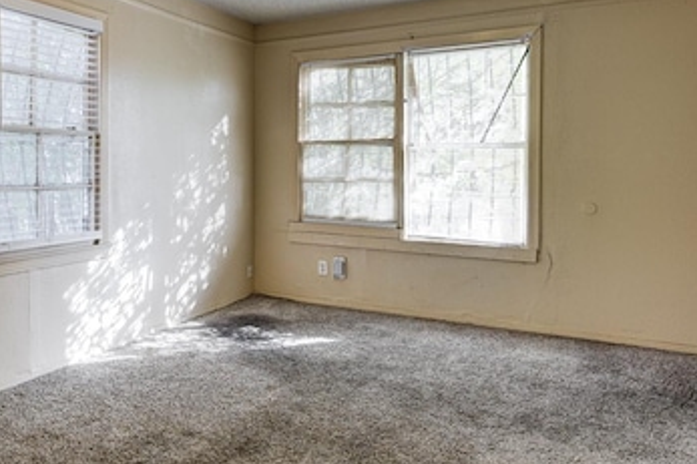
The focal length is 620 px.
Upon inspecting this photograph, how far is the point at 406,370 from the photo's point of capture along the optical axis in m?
3.77

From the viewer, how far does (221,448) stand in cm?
265

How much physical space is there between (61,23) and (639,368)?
12.8 feet

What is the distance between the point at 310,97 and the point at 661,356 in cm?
306

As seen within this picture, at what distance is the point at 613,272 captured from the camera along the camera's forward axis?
178 inches

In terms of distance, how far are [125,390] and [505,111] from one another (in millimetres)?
3233

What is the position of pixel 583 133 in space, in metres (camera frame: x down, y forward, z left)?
(-0.69, 4.47, -1.55)

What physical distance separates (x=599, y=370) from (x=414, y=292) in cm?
145

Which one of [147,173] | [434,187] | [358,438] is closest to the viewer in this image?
[358,438]

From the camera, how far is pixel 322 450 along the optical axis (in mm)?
2705

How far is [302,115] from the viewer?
526 centimetres

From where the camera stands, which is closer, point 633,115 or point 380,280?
point 633,115

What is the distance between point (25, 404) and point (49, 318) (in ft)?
1.92

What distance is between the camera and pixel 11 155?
3.02m

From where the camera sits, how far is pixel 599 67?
440 centimetres

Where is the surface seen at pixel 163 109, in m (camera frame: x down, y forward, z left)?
(-0.88, 4.23, 1.33)

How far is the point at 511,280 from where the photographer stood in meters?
4.75

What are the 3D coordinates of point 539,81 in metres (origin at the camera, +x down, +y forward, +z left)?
(-1.07, 4.53, -1.30)

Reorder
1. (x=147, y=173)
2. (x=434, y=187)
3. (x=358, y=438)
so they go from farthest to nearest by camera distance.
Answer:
(x=434, y=187) → (x=147, y=173) → (x=358, y=438)

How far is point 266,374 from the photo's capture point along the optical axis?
3.57 meters

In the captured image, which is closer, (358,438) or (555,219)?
(358,438)

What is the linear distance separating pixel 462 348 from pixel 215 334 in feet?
5.38
